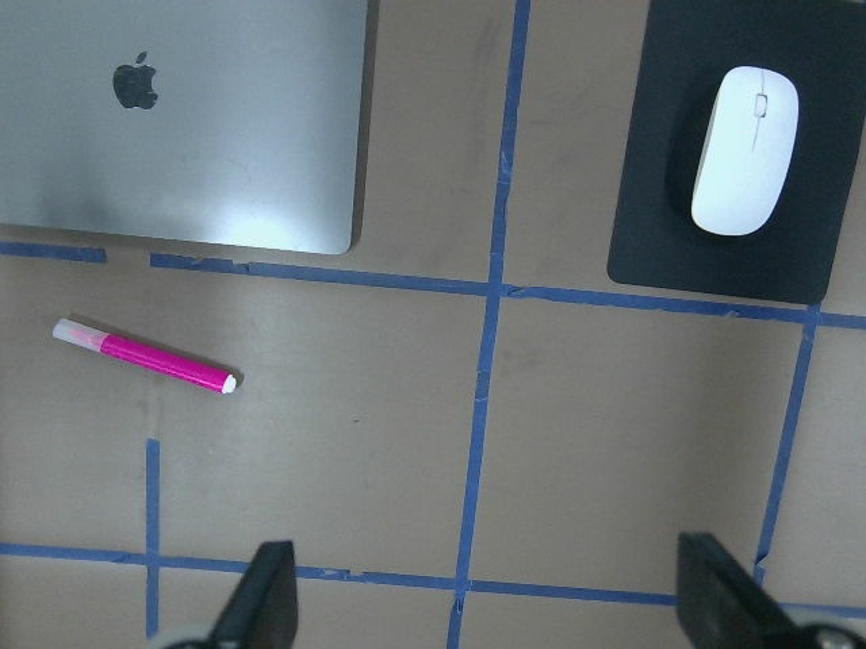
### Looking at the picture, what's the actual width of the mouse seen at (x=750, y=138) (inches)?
2.4 in

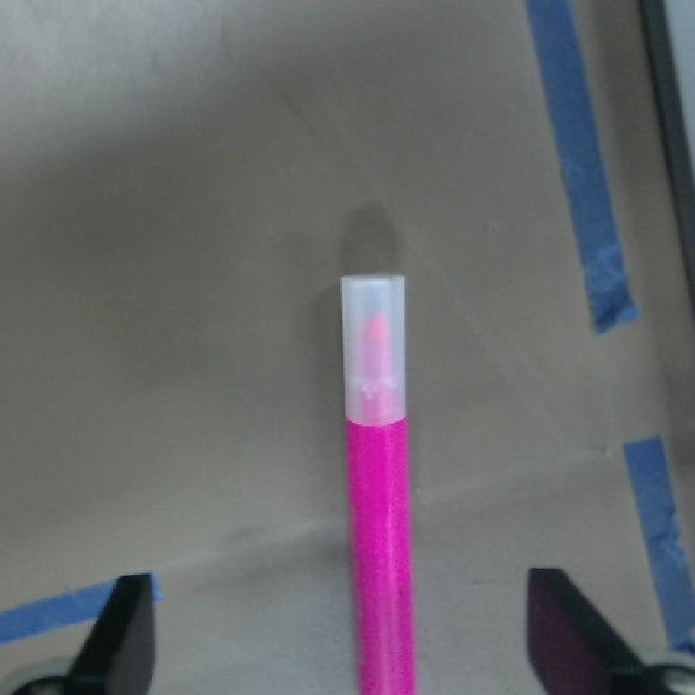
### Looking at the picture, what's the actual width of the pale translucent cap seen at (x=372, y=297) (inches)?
0.7 in

